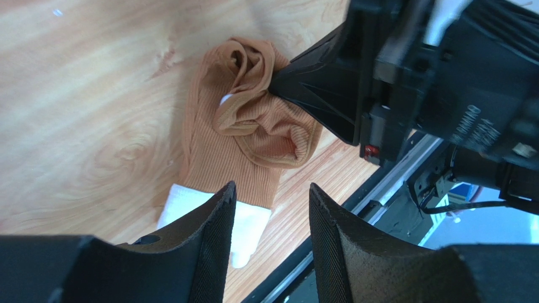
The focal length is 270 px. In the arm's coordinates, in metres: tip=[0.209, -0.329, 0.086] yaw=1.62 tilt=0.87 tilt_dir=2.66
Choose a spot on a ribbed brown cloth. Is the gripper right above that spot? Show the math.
Ribbed brown cloth: at (251, 136)
Spot straight below the gripper: (228, 168)
Error right in the picture ≈ 0.018 m
Error up in the picture ≈ 0.023 m
Picture right, in the arm's axes = (cos(yaw), sin(yaw)) = (cos(1.62), sin(1.62)) = (-0.049, 0.999)
Picture up, in the arm's axes = (-sin(yaw), cos(yaw)) = (-0.999, -0.049)
Move = error right · picture right + error up · picture up = 0.018 · (-0.049, 0.999) + 0.023 · (-0.999, -0.049) = (-0.024, 0.017) m
New position = tip + move = (0.209, -0.329) + (-0.024, 0.017) = (0.185, -0.312) m
Distance to move = √((-0.024)² + 0.017²) = 0.029 m
Lined up (within 0.02 m)? 0.029 ≥ 0.02, so no
